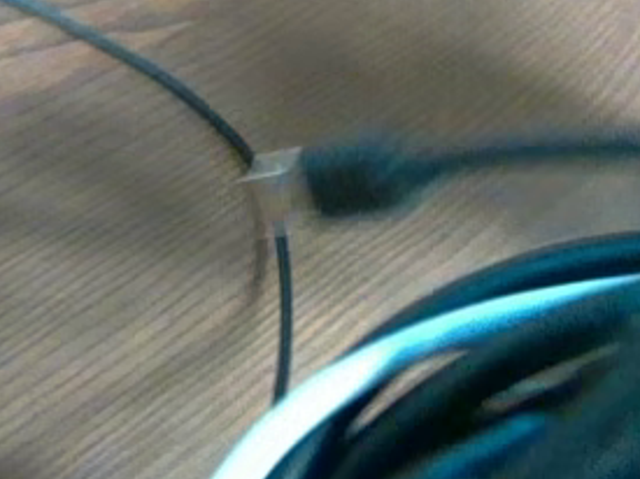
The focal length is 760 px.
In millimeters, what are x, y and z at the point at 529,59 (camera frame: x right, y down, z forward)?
(111, -97, 430)

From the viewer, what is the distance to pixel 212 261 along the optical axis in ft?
0.947

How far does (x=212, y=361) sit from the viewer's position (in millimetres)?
273

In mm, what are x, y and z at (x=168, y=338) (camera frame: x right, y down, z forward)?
(-55, 36, 267)

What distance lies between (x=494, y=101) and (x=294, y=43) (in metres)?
0.114

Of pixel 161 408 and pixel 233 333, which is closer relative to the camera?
pixel 161 408

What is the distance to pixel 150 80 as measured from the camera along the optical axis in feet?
1.006

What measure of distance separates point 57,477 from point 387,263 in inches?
6.41

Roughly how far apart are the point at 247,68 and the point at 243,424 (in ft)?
0.511

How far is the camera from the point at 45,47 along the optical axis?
288 millimetres

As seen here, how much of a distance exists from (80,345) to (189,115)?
109 mm

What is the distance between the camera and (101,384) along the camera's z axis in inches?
9.79

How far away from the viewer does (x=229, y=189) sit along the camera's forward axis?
30.4 centimetres

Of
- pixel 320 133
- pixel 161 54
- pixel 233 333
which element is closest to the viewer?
pixel 233 333

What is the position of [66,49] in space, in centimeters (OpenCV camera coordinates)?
(-10.1, -7.6, 29.2)

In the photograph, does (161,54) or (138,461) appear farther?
(161,54)

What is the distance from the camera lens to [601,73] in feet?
1.498

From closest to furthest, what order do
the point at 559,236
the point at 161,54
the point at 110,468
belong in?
the point at 110,468, the point at 161,54, the point at 559,236

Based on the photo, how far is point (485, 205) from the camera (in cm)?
37.0

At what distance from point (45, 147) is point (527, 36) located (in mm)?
281

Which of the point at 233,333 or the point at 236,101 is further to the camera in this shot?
the point at 236,101

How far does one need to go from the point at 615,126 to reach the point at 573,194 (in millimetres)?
65

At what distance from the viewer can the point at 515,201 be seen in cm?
38.1
